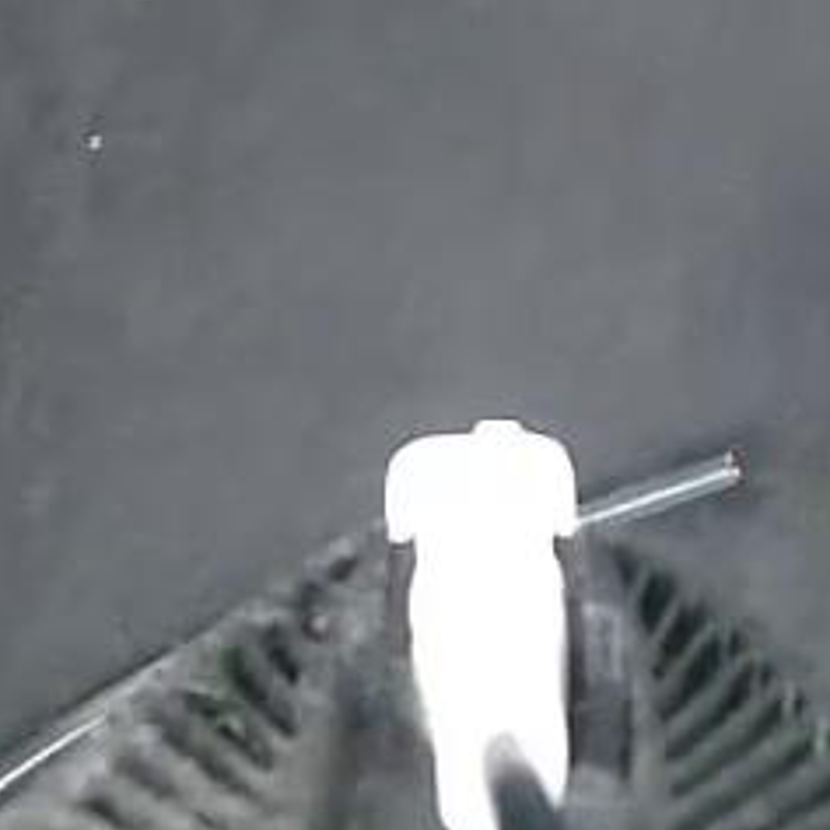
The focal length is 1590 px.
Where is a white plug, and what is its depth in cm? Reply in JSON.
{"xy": [481, 499], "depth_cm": 12.8}
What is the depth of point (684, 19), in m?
0.20
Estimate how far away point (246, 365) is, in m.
0.20
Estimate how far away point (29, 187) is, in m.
0.19
